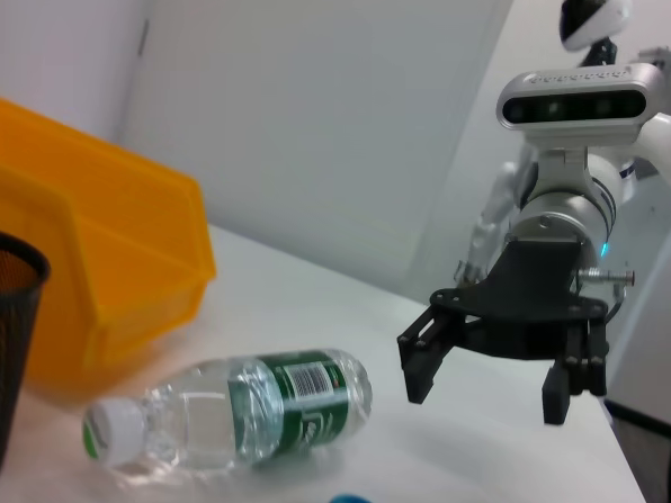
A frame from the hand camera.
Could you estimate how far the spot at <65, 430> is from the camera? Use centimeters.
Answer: 37.6 cm
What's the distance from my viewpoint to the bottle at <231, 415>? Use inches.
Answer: 14.3 in
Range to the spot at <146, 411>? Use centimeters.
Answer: 34.2 cm
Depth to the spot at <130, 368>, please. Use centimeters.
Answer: 45.7 cm
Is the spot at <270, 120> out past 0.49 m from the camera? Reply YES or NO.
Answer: YES
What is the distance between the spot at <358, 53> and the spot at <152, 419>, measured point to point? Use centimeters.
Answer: 55.3 cm
